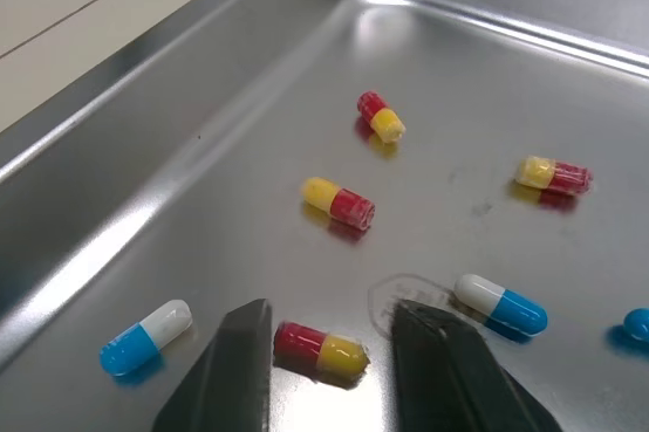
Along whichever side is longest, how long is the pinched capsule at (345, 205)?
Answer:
2.0 centimetres
